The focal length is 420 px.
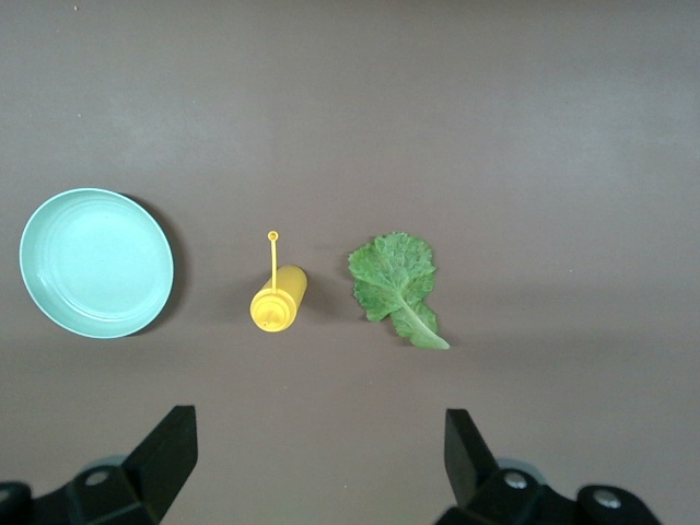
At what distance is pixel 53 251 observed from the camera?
0.559 m

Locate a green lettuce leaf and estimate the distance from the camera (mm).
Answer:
[396, 284], 553 mm

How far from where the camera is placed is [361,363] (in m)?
0.593

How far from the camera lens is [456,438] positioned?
129mm

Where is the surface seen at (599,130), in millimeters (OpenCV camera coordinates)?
(318, -172, 540)

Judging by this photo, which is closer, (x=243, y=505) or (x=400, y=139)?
(x=400, y=139)

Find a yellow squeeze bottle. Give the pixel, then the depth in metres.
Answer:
(279,301), 0.424 metres

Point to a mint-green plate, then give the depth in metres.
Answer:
[96, 263], 0.564 metres

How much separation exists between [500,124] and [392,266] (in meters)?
0.229

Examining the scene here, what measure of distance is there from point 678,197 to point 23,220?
87.1 cm

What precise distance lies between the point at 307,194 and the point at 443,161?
181mm

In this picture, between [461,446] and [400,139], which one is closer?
[461,446]

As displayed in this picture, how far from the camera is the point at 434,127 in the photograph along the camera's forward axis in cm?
54.0

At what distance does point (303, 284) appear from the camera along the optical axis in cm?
53.1

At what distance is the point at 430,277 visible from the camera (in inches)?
22.24

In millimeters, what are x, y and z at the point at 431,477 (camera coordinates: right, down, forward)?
(117, 315, 622)

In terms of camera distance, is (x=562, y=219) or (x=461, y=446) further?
(x=562, y=219)

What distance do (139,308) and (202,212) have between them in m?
0.158

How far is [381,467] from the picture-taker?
2.032 feet

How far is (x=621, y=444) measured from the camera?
0.613 metres
